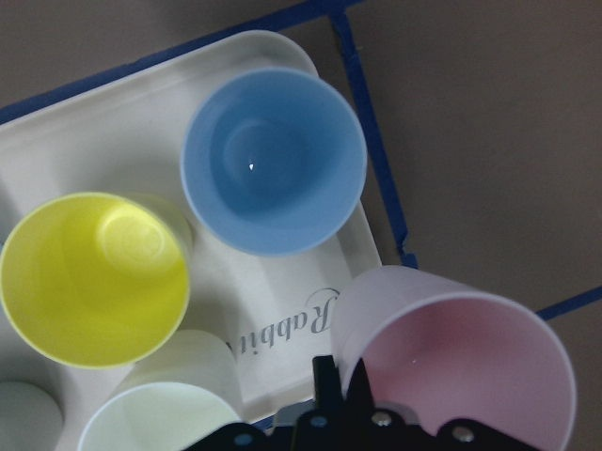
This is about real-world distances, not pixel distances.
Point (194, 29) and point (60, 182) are 11.4 centimeters apart.
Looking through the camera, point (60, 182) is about 24.5 centimeters away.
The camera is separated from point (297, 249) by 18.0 centimeters.
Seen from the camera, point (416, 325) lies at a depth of 21.7 centimeters.
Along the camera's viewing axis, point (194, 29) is 23.9 centimeters out.
